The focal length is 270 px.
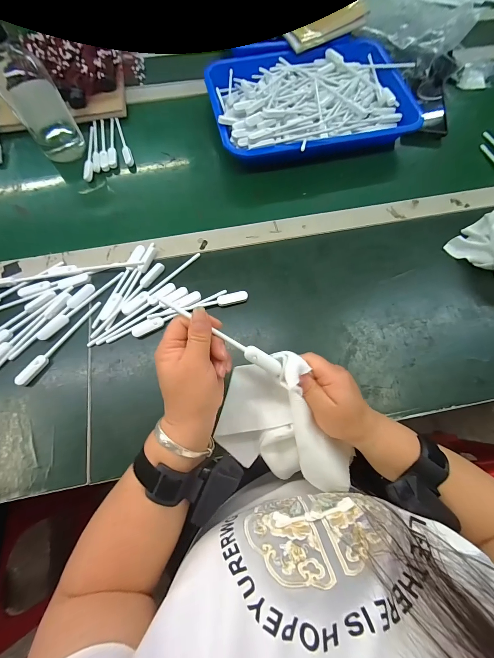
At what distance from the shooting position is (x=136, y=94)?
562mm

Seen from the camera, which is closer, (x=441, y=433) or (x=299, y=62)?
(x=299, y=62)

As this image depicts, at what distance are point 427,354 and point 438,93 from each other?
0.596 m

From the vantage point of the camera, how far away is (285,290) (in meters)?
0.404

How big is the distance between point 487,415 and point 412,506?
1233mm

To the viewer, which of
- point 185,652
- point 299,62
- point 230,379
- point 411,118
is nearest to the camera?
point 185,652

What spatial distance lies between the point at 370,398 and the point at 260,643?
26.3 centimetres

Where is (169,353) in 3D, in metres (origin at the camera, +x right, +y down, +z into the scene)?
(-0.072, 0.023, 0.253)

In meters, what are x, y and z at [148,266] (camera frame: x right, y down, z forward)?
(-0.150, -0.094, 0.414)

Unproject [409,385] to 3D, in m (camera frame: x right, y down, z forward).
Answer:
(0.216, 0.076, 0.361)

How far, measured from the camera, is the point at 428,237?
0.439 metres

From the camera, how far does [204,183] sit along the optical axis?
1.736ft

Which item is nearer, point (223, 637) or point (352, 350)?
point (223, 637)

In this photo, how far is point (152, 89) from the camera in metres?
0.566

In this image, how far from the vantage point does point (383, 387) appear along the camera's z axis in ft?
1.180

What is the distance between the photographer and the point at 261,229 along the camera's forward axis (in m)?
0.449

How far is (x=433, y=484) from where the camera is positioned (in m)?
0.280

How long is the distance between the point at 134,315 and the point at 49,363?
127 mm

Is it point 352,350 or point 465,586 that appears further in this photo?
point 352,350

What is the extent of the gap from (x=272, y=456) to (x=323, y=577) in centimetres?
12.7

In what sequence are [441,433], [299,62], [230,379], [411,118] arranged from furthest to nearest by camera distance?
[441,433]
[299,62]
[411,118]
[230,379]

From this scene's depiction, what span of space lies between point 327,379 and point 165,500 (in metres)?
0.194

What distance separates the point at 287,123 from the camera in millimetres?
474
